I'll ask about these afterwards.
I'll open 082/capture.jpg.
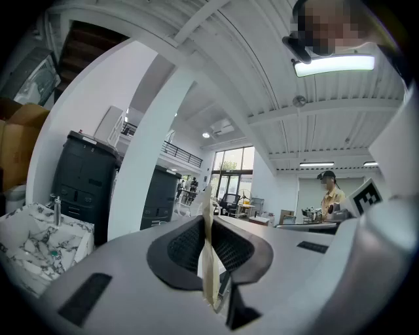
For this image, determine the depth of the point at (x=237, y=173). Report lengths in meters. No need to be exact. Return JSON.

{"estimate_m": 5.8}

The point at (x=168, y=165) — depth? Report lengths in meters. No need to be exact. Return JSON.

{"estimate_m": 6.2}

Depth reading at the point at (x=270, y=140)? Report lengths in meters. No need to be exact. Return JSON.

{"estimate_m": 2.5}

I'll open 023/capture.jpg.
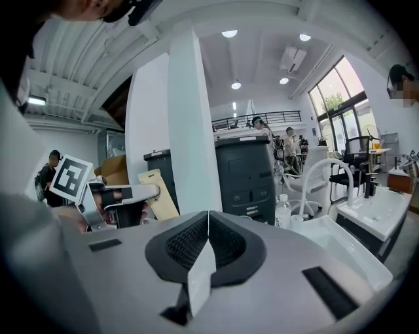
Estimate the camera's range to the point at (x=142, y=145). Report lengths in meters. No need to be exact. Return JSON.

{"estimate_m": 1.1}

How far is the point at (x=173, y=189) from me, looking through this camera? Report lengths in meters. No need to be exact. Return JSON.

{"estimate_m": 0.9}

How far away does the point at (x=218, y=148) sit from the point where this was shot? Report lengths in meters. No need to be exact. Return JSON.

{"estimate_m": 0.7}

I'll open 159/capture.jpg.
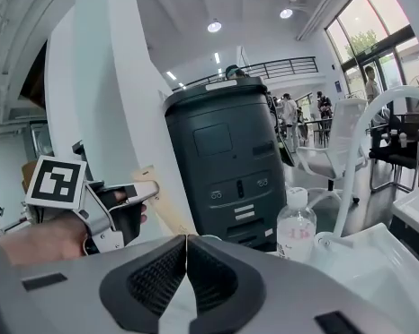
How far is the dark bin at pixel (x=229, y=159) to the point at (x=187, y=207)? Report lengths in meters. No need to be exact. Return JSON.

{"estimate_m": 0.3}

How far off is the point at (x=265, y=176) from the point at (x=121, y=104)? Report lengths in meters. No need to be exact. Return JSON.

{"estimate_m": 0.6}

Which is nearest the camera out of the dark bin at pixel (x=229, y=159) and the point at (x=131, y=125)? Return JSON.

{"estimate": "point at (x=131, y=125)"}

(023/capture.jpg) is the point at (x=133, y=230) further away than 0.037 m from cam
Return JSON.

{"estimate": true}

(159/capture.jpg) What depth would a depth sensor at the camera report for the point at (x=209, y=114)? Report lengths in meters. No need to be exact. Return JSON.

{"estimate_m": 0.6}

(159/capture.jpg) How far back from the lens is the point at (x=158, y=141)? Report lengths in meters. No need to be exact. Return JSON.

{"estimate_m": 0.4}

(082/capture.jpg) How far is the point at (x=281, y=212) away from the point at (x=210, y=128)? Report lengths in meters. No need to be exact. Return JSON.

{"estimate_m": 6.2}

